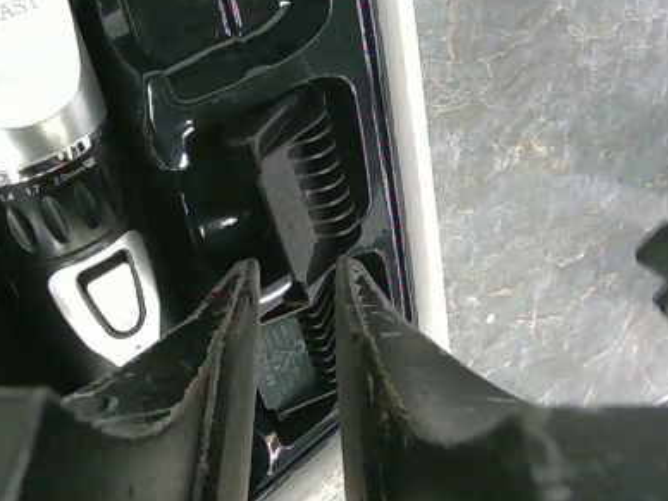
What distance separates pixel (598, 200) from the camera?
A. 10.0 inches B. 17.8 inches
B
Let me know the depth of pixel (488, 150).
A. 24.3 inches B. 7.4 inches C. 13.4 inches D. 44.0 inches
C
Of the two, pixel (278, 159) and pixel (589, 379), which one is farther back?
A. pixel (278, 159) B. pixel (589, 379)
B
